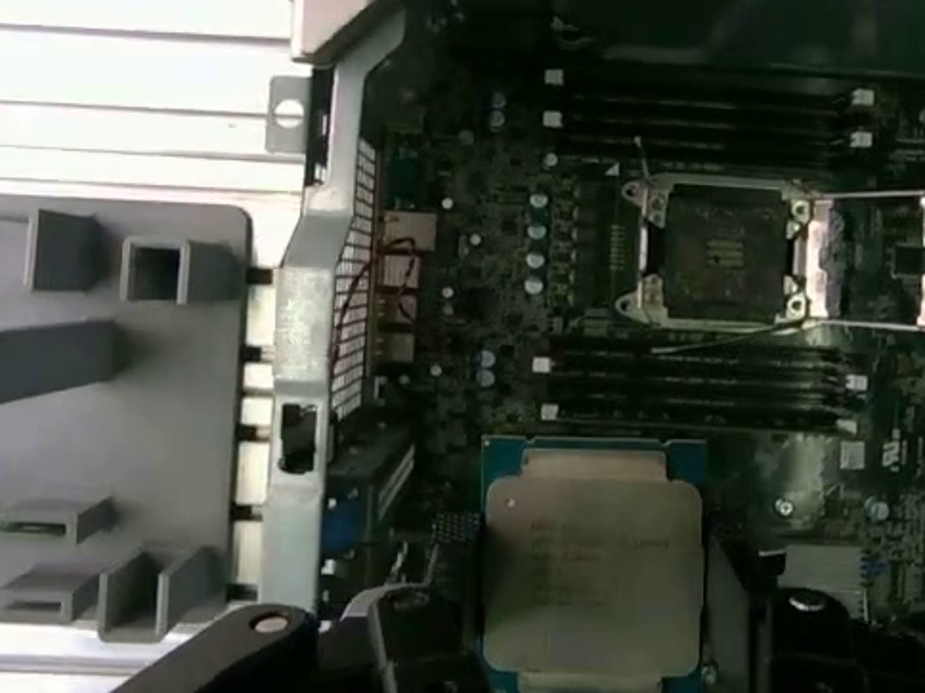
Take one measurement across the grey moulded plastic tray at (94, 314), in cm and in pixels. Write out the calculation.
Physical size ≈ 19.9 cm
Opposite edges: (75, 618), (95, 201)
Apparent size = √((95 - 75)² + (618 - 201)²) = 417 px
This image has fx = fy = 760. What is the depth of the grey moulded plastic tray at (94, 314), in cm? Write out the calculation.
Distance from the camera = focal length × physical size / apparent size = 760 × 19.9 / 417 = 36.3 cm
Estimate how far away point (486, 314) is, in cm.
36.5
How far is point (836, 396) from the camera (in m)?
0.37
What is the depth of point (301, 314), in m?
0.21
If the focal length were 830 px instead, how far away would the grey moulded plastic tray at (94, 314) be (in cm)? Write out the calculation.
Distance from the camera = focal length × physical size / apparent size = 830 × 19.9 / 417 = 39.6 cm
